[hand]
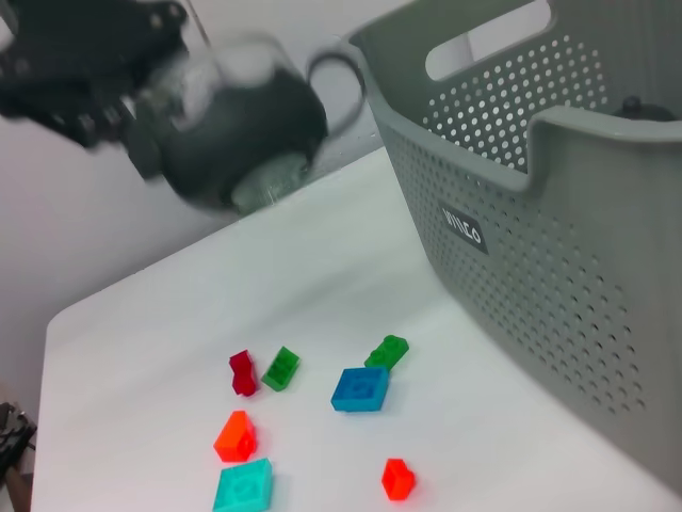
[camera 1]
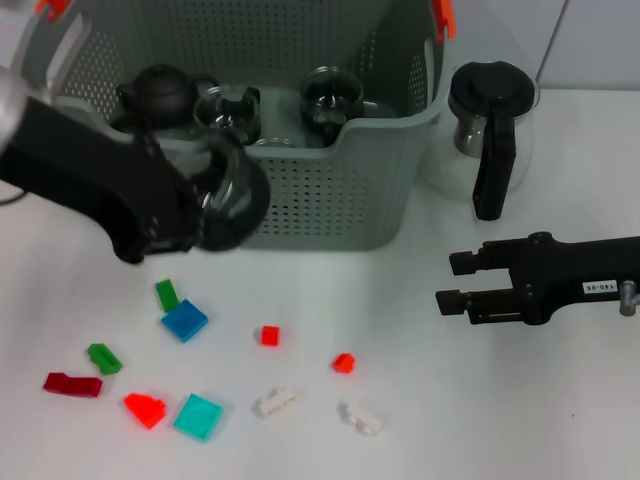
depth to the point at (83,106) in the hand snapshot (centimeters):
36.1
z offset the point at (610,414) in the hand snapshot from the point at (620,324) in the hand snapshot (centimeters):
5.3
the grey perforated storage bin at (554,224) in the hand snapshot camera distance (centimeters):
26.3
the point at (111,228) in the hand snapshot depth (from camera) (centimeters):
76.7
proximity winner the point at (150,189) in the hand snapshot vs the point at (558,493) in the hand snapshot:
point at (558,493) in the hand snapshot
